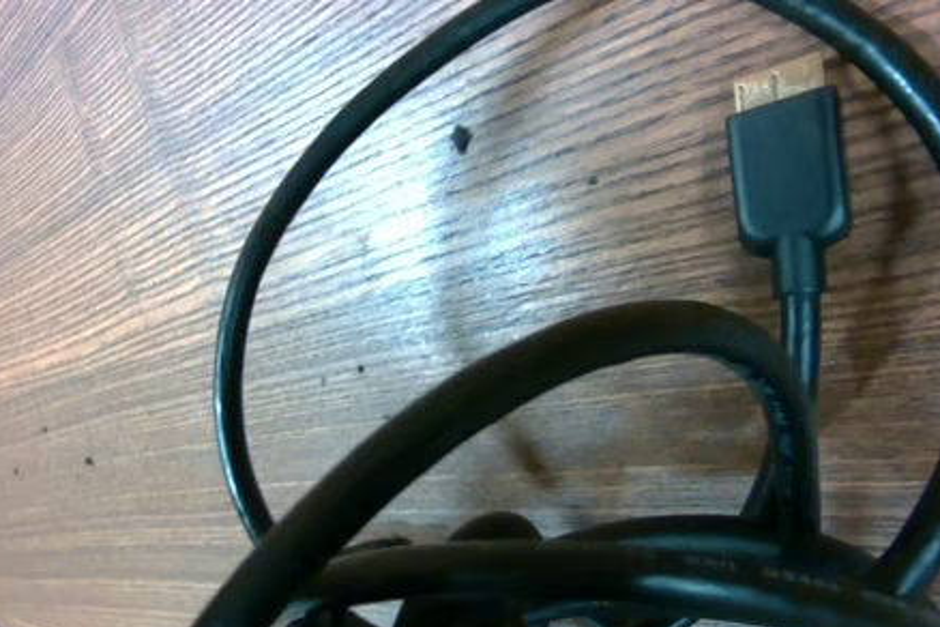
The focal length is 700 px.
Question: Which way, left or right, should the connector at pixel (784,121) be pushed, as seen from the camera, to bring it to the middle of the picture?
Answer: left

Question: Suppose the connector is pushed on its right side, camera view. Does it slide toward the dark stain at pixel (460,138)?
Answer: yes

